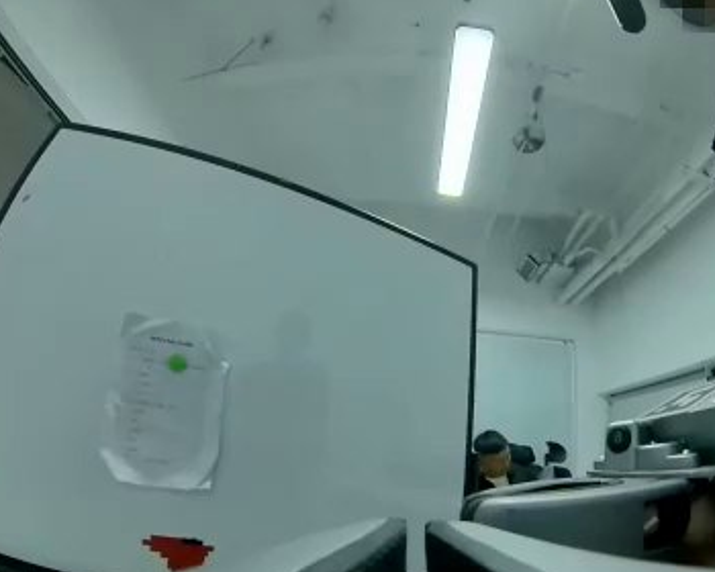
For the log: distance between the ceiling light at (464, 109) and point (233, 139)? approx. 2.16 metres
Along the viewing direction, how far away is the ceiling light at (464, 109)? approx. 1.59 metres
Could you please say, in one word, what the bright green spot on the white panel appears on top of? Paper
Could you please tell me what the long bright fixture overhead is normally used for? Lighting the room
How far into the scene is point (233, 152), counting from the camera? approx. 2.99 metres
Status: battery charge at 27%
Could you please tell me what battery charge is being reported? The reported battery charge is 27%.
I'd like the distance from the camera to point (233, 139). approx. 2.87 metres
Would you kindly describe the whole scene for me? This is an indoor room with pale walls, seen at an upward angle. A large white panel with a dark edge fills much of the left side and has a sheet of paper on it, while a long light shines from the ceiling. On the right there are pipes high up, a person's head in the background and some grey equipment lower down.
